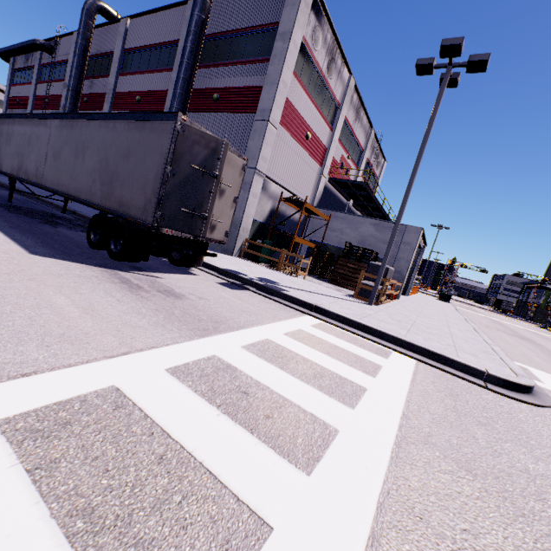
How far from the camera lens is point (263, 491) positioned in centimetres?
200

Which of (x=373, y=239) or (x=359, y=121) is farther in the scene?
(x=359, y=121)

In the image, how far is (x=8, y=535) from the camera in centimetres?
137

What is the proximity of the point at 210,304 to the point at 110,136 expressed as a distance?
20.1 ft

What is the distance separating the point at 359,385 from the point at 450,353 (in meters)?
4.14

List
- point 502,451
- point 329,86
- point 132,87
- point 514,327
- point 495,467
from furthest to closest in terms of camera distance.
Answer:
point 514,327 > point 132,87 > point 329,86 > point 502,451 > point 495,467

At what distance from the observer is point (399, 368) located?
5.54m

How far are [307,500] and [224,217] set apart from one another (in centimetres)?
772

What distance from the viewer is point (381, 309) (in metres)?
11.4

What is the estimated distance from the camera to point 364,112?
2518 cm

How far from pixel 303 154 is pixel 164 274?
1464cm

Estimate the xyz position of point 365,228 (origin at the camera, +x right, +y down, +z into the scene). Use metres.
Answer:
(6.46, -3.39, 19.95)

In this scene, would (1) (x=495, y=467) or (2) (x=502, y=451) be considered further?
(2) (x=502, y=451)

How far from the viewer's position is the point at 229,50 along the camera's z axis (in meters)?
16.6

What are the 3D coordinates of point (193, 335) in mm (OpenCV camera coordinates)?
(-1267, 935, 4297)

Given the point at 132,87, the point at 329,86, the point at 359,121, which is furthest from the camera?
the point at 359,121

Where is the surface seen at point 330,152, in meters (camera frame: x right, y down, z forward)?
(4.28, -9.58, 21.55)

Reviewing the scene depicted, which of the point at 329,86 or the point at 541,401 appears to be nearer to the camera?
the point at 541,401

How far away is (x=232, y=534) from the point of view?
1662 mm

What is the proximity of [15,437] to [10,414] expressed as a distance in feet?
0.86

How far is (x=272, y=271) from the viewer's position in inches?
542

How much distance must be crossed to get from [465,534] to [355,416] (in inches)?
52.7

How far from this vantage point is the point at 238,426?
2589mm
